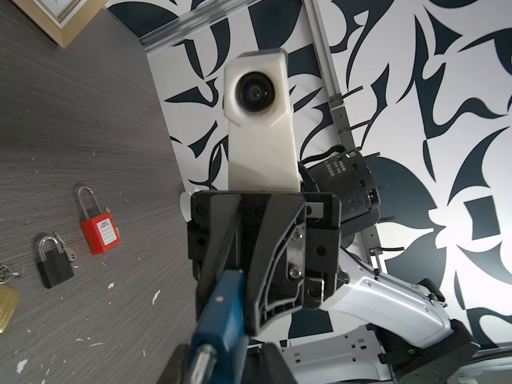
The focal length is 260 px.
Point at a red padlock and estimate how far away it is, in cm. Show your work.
Location: (100, 233)
Edge pixels: (80, 224), (109, 213)
Size in pixels = sqrt((109 - 80)**2 + (224 - 213)**2) = 31 px
Actual size ~ 4.0 cm
Depth = focal length * actual size / size in pixels = 260 * 4.0 / 31 = 33.5 cm
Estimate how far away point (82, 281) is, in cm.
32.4
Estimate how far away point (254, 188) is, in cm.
17.8
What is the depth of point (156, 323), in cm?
44.6
